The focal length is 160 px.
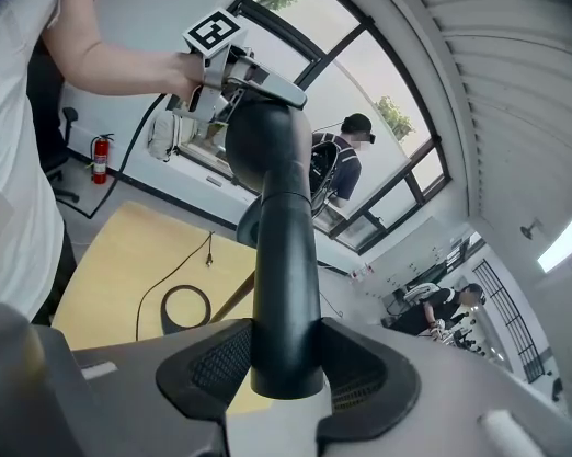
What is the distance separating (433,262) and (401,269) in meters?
0.80

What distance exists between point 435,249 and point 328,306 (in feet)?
6.32

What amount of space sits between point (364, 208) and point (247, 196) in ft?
5.39

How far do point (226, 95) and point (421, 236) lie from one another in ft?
9.88

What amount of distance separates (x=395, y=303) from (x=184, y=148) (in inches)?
179.24

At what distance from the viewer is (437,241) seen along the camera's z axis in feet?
6.45

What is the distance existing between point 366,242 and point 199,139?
3043 millimetres

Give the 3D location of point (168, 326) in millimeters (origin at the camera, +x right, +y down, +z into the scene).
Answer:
(-303, 246, 329)

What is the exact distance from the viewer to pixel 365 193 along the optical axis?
7.151 feet

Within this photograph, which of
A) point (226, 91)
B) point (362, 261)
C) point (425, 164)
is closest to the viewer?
point (226, 91)

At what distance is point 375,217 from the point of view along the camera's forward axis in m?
2.46

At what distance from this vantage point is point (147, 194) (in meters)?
1.44

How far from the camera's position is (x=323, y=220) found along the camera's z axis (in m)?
2.48

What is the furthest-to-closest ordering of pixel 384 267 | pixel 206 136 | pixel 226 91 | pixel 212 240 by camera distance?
1. pixel 384 267
2. pixel 206 136
3. pixel 212 240
4. pixel 226 91

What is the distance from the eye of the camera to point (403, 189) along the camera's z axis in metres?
2.15

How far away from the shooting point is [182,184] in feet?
4.80

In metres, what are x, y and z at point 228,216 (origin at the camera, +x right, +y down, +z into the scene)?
(-0.640, -0.138, 1.787)

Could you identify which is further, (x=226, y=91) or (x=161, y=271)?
(x=161, y=271)

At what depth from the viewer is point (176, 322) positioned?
13.85 inches

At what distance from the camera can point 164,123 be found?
1.11 meters

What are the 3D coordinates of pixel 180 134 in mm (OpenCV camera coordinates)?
(-984, -894, 1290)

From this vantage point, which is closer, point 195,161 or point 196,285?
point 196,285

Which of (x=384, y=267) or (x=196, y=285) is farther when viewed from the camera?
(x=384, y=267)
